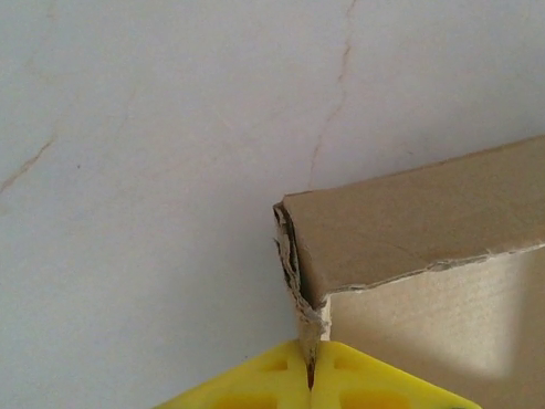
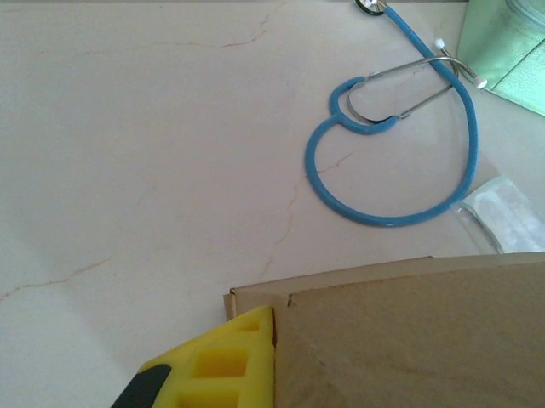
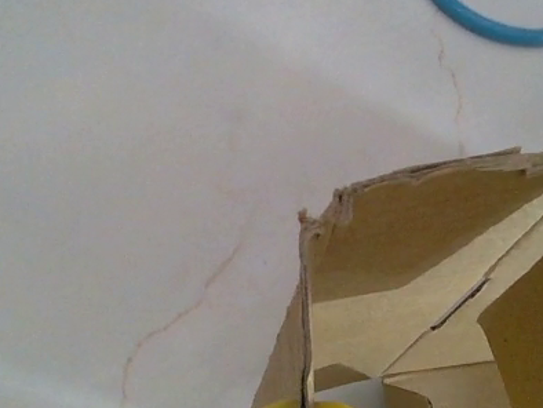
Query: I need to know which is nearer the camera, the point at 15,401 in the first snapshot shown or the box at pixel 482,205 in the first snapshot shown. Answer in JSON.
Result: {"result": "box at pixel 482,205 in the first snapshot shown"}
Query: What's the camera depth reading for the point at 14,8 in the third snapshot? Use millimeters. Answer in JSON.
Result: {"result_mm": 283}
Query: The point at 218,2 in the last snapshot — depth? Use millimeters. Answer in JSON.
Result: {"result_mm": 295}
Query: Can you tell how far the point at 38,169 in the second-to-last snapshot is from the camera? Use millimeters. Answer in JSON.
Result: {"result_mm": 271}
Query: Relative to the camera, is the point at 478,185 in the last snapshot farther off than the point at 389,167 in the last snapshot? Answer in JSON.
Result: {"result": false}
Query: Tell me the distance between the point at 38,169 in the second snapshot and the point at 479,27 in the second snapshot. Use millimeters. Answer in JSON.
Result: {"result_mm": 467}
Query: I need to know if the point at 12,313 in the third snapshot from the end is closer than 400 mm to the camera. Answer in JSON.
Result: {"result": true}
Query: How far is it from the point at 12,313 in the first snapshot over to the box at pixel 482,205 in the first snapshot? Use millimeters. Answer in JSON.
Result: {"result_mm": 168}
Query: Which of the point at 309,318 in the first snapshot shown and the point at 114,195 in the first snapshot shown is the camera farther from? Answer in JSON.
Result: {"result": "point at 114,195 in the first snapshot shown"}
